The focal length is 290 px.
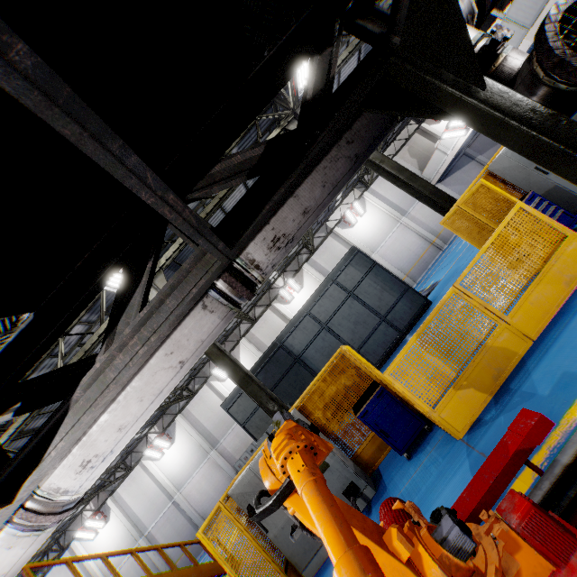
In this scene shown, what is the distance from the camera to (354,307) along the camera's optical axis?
1367 centimetres

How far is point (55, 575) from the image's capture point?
22.0m

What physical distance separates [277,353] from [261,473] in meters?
11.8

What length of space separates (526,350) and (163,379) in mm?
5478

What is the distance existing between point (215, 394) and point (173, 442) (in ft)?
16.0

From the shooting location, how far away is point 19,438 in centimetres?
1067

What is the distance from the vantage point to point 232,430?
2248cm

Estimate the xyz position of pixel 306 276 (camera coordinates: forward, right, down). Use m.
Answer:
(24.11, 1.54, -1.02)

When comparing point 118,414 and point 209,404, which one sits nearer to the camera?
point 118,414

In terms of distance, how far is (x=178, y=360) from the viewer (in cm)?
203

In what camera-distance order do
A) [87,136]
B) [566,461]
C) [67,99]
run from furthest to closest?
1. [566,461]
2. [87,136]
3. [67,99]

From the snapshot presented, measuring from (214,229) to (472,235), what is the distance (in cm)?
699

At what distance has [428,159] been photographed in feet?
81.3

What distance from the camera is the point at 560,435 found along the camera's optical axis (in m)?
3.16

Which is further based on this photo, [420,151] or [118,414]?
[420,151]

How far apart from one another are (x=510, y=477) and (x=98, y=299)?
34.9ft

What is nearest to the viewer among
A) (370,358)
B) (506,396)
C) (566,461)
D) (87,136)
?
(87,136)

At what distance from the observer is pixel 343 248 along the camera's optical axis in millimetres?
24188

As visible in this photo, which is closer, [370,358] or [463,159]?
[370,358]

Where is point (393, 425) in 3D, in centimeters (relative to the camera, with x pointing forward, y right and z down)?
(564, 205, 267)

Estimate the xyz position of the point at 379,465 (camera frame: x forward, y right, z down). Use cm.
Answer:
(641, 201, 394)

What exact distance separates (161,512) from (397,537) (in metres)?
27.4

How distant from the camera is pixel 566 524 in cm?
213
